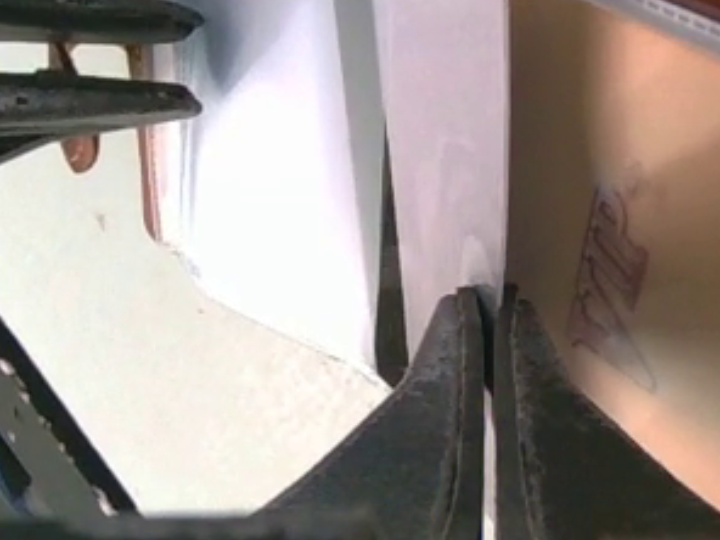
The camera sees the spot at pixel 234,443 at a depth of 26.2 centimetres.
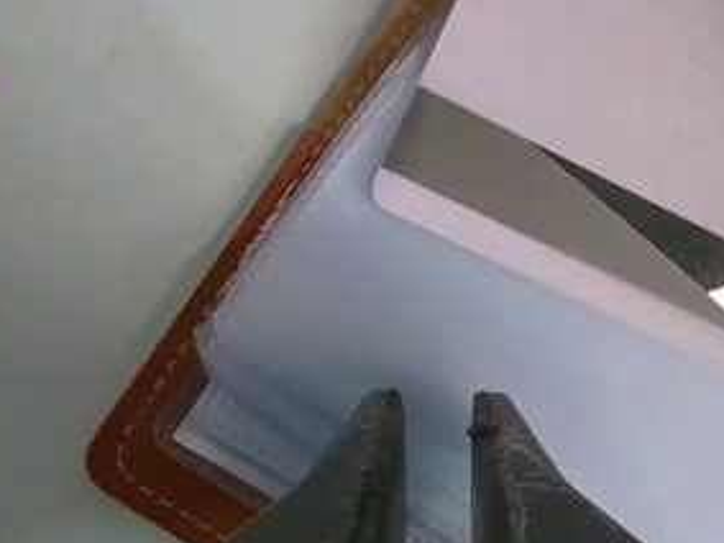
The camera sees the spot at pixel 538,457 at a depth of 11.6 centimetres.
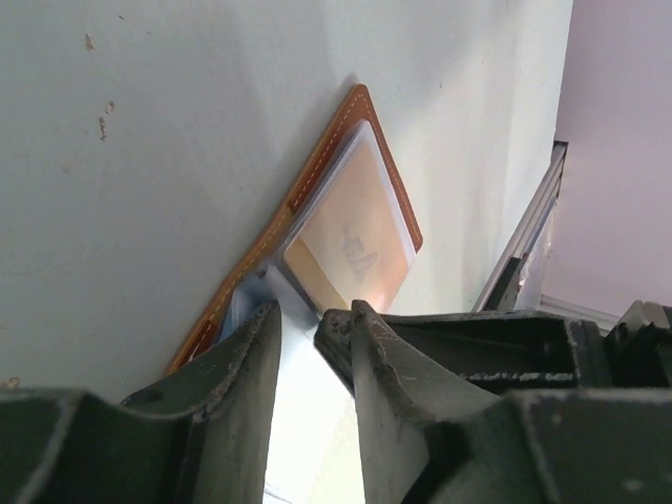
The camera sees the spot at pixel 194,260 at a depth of 12.1 centimetres.
